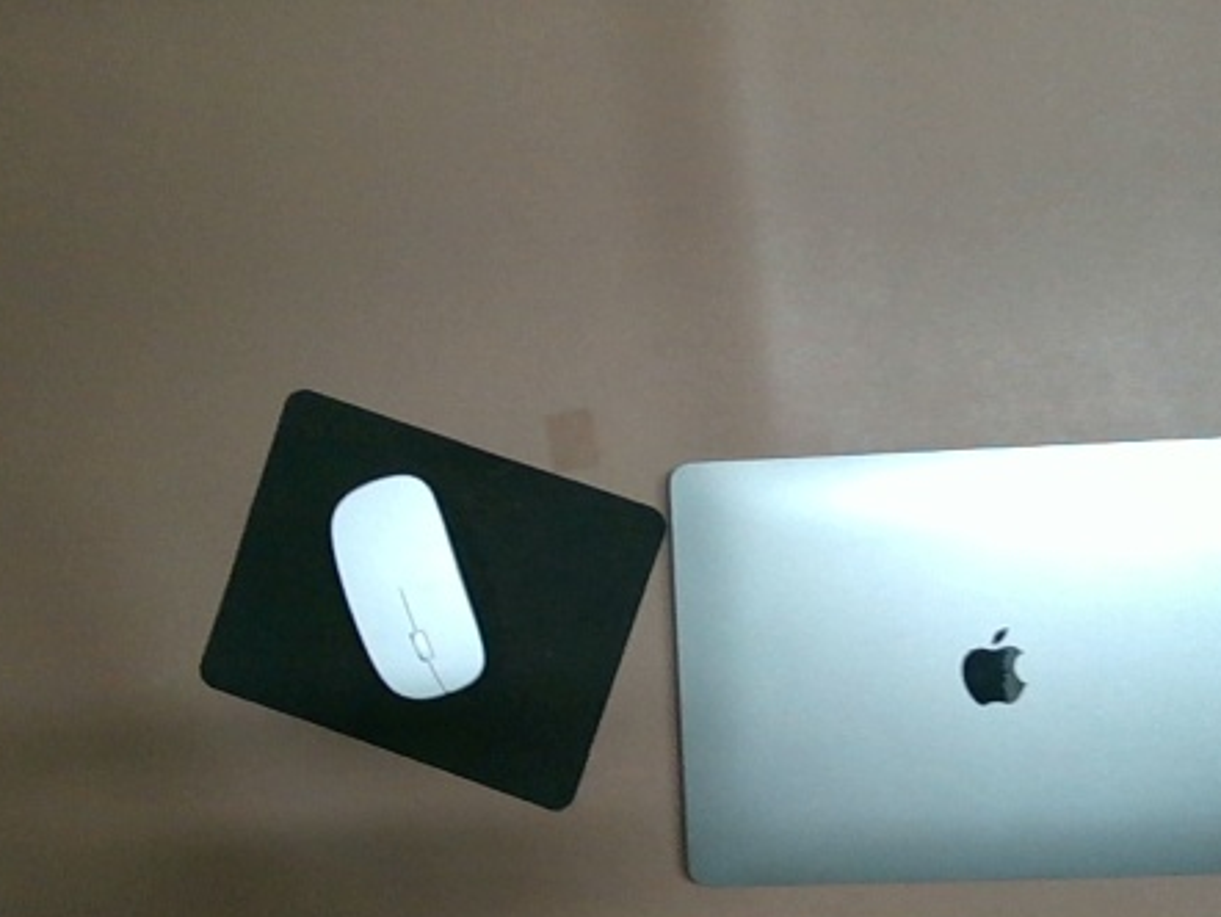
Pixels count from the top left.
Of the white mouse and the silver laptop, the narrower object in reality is the white mouse.
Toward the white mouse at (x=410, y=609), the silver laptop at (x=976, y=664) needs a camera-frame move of 0.276 m to the left, 0.027 m up and 0.003 m forward.
